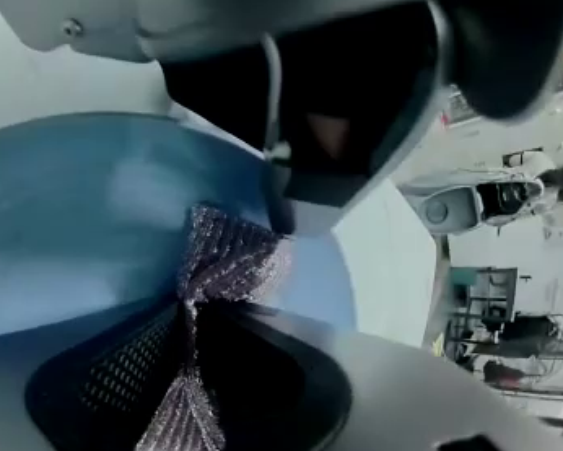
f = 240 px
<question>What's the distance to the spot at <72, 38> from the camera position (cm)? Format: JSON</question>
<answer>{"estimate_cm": 3.9}</answer>
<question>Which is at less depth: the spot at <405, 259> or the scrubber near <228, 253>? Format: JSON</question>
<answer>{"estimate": "scrubber near <228, 253>"}</answer>
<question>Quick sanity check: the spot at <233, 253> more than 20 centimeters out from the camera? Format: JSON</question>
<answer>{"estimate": false}</answer>
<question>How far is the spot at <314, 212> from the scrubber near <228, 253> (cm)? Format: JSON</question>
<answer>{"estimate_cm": 4.0}</answer>
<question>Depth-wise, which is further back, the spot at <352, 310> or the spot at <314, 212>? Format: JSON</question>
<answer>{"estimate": "spot at <352, 310>"}</answer>
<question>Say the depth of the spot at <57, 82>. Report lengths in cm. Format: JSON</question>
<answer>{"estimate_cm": 6.5}</answer>
